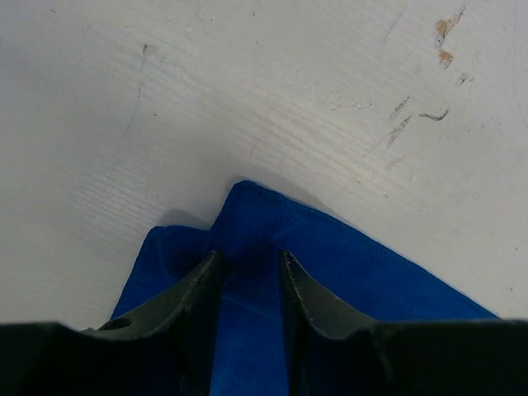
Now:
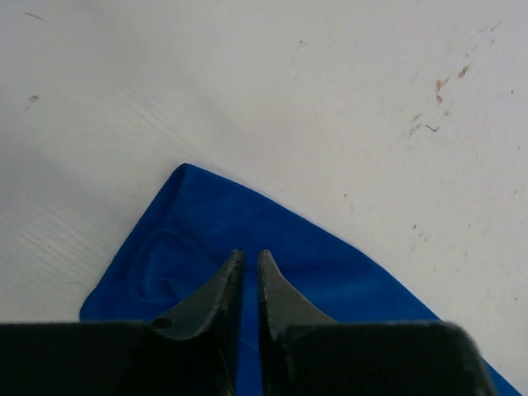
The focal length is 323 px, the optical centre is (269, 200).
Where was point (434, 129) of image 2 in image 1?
[439, 117]
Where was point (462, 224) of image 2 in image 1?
[503, 250]
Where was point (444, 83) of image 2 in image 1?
[454, 23]
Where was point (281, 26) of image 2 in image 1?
[102, 33]
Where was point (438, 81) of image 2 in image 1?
[441, 22]
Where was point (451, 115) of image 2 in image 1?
[474, 80]
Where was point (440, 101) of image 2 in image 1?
[447, 61]
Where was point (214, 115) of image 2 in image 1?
[45, 217]
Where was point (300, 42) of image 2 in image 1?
[147, 48]
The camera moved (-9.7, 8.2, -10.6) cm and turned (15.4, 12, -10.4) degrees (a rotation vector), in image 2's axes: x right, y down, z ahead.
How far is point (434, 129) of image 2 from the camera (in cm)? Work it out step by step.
Match in image 1: (439, 117)
Lens distortion: small
With the camera's turn undone = (439, 117) rotated by (-15.4, -12, 10.4) degrees = (361, 231)
Parallax in y = 231 - 129 = 102 px
Pixels from centre = 231 - 200 = 31 px
Depth = (focal length * move down - pixels from centre * move ahead) / parallax = (323 * 8.2 - 31 * (-10.6)) / 102 = (2648.6 - (-328.6)) / 102 = 2977.2 / 102 = 29.2 cm
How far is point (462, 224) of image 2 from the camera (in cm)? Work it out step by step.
Match in image 1: (503, 250)
Lens distortion: small
With the camera's turn undone = (503, 250) rotated by (-15.4, -12, 10.4) degrees = (409, 369)
Parallax in y = 369 - 224 = 145 px
Pixels from centre = 369 - 200 = 169 px
Depth = (focal length * move down - pixels from centre * move ahead) / parallax = (323 * 8.2 - 169 * (-10.6)) / 145 = (2648.6 - (-1791.4)) / 145 = 4440 / 145 = 30.6 cm
